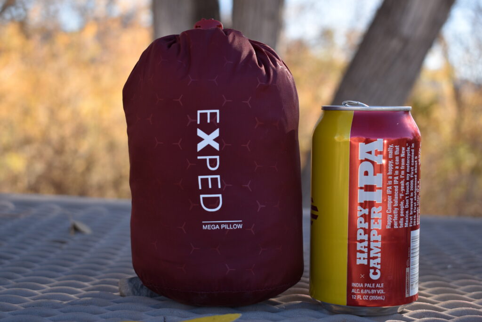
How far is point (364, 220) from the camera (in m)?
0.620
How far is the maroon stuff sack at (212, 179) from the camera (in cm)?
62.3
